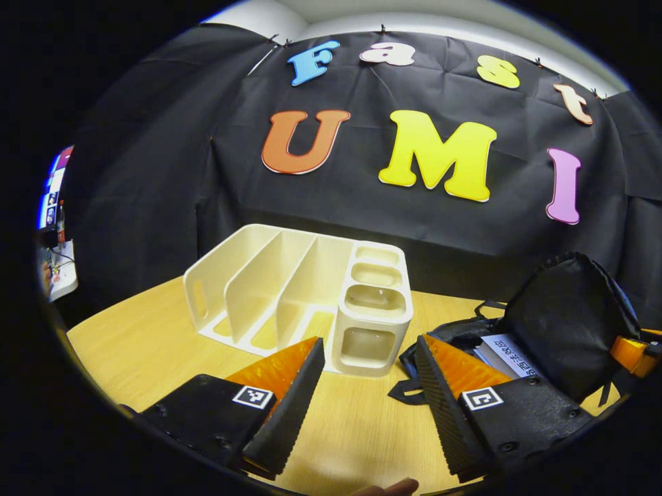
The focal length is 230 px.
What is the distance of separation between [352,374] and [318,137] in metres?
0.726

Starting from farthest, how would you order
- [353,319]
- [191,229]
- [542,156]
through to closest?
1. [191,229]
2. [542,156]
3. [353,319]

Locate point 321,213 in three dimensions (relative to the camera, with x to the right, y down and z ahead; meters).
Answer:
(-0.031, -0.119, 0.671)

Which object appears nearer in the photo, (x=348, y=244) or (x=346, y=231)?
(x=348, y=244)

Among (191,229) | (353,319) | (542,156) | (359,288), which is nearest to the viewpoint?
(353,319)

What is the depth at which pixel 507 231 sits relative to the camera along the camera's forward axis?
48.8 centimetres

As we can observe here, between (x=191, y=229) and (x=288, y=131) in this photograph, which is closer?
(x=288, y=131)

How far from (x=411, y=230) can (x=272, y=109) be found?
71.0cm

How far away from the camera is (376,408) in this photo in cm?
21.6

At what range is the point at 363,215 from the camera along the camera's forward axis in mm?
635

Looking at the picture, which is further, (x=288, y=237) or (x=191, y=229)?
(x=191, y=229)

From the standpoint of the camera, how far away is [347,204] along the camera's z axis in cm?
64.6

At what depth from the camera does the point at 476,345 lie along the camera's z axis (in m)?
0.287

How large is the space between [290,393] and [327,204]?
0.629m

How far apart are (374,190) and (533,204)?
1.689 ft

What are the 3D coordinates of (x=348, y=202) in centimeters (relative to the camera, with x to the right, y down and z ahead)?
(5.0, -15.7, 64.5)

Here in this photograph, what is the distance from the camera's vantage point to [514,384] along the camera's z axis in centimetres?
4.6

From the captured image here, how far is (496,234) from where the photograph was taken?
50.5 cm

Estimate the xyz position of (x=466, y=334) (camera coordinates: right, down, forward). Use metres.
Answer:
(0.233, 0.178, 0.305)

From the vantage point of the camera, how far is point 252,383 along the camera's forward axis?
7.8 cm

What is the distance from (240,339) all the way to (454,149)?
750 mm

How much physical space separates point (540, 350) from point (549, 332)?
0.121ft

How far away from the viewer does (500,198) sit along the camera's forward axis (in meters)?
0.493
